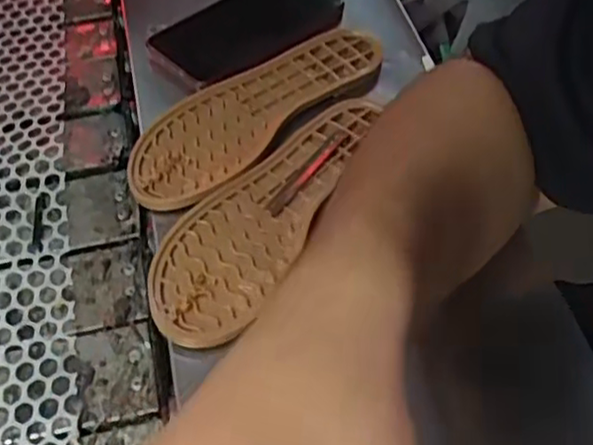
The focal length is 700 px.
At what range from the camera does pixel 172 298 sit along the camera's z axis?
42.4cm

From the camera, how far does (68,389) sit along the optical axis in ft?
1.377

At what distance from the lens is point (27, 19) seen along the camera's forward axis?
0.650m

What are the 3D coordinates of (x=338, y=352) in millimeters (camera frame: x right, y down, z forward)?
(12, 37, 199)

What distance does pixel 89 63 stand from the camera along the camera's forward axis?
60.9cm

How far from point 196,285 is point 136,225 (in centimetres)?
9.6

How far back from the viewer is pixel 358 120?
1.713ft

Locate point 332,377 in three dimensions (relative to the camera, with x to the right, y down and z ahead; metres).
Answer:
(0.010, 0.042, 0.193)

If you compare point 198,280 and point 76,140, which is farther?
point 76,140

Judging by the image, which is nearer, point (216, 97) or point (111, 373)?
point (111, 373)

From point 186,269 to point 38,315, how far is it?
0.105m

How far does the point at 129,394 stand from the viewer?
0.423 metres

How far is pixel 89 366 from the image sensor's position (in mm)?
432

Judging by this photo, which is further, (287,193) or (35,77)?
(35,77)

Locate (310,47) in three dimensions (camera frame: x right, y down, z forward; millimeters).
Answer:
(12, -145, 581)

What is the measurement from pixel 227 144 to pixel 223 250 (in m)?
0.097

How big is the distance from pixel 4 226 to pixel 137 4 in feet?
1.804

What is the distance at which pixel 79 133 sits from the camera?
0.548 metres

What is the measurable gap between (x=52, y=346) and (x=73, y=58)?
0.288 meters

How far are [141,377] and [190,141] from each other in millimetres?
179

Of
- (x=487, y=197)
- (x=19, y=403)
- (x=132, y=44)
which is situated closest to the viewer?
(x=487, y=197)

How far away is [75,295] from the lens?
0.465 metres

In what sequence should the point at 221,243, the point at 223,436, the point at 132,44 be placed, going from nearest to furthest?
the point at 223,436 → the point at 221,243 → the point at 132,44
